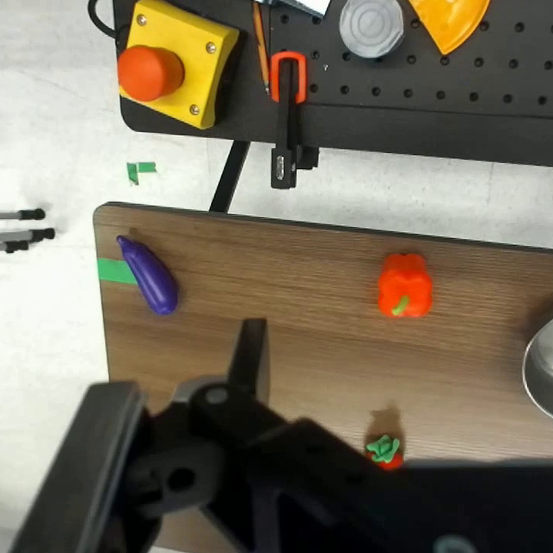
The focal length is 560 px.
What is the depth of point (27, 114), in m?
1.303
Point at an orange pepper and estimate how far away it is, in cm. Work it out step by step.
Position in the image: (405, 281)
Edges: (405, 254), (405, 316)
Size in the image = 316 − 254 = 62 px
True size ≈ 5.6 cm
Depth = focal length × true size ÷ size in the image = 560 × 5.6 ÷ 62 = 50.6 cm
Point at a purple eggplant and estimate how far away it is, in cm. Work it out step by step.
Position in the image: (157, 285)
Edges: (134, 240), (171, 312)
Size in the image = √((171 − 134)² + (312 − 240)²) = 81 px
True size ≈ 7.8 cm
Depth = focal length × true size ÷ size in the image = 560 × 7.8 ÷ 81 = 53.9 cm
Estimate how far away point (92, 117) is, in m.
1.276
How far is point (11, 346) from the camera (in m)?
1.612
